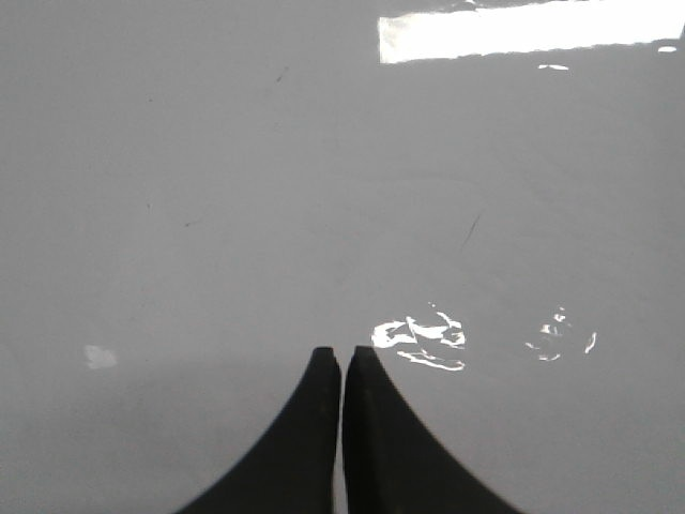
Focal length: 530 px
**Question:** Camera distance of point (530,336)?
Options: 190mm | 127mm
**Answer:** 190mm

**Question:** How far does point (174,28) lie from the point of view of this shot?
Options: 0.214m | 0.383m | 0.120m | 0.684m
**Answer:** 0.214m

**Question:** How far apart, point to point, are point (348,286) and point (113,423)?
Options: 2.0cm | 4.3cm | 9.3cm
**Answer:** 9.3cm

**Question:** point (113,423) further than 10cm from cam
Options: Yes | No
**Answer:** Yes

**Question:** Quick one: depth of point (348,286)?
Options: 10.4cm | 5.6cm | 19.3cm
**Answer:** 19.3cm

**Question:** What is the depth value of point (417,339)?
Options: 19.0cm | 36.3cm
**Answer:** 19.0cm

